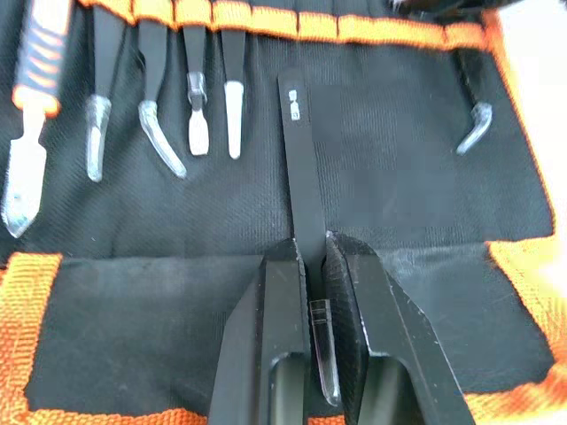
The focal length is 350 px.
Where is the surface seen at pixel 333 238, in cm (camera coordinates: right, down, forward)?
(1.3, 0.7, 8.7)

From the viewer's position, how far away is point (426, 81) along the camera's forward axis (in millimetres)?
136

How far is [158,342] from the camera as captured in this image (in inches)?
3.59

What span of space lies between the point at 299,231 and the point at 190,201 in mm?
34

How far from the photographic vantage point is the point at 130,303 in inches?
3.69

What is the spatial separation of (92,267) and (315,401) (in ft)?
0.226

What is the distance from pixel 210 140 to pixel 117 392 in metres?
0.076

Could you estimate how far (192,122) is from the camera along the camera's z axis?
114 mm

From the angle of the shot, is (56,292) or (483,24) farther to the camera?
(483,24)

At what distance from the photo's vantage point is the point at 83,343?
3.50 inches

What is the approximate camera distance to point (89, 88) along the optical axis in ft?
0.361

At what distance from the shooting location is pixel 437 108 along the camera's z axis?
132 mm

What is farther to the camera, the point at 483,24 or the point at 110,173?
the point at 483,24

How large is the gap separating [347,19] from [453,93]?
5.1 cm

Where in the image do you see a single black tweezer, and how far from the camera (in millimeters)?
(299, 159), 113 millimeters

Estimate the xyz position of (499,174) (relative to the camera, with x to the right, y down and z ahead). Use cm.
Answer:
(7.8, -1.3, 12.4)

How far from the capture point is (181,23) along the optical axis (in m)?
0.122
